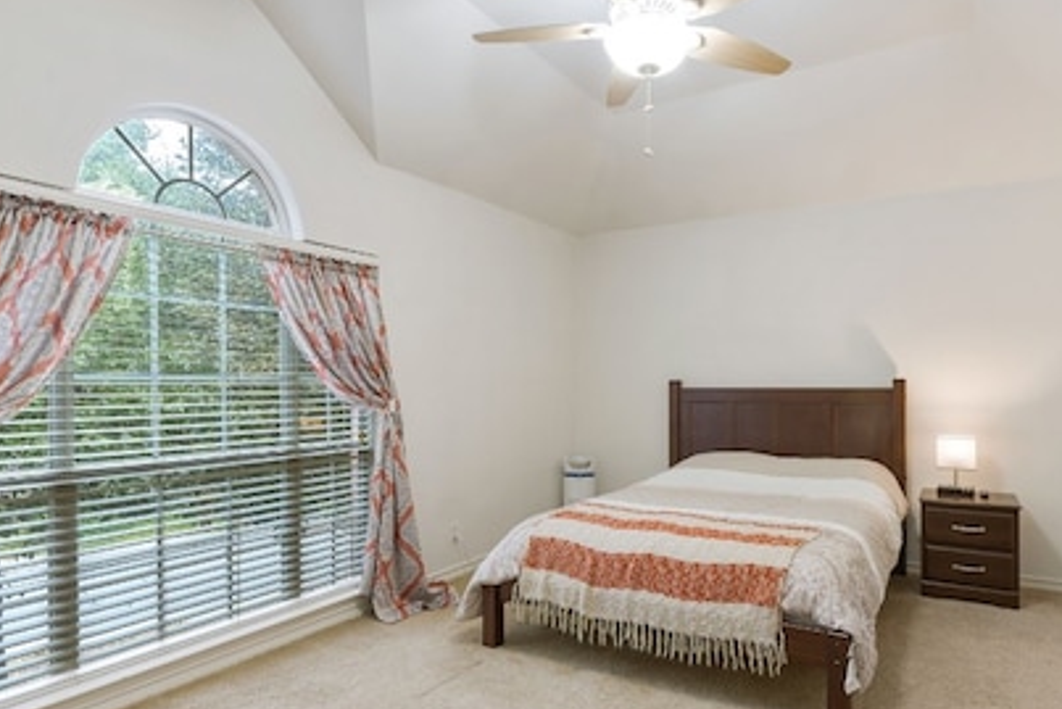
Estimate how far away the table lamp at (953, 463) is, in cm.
378.7
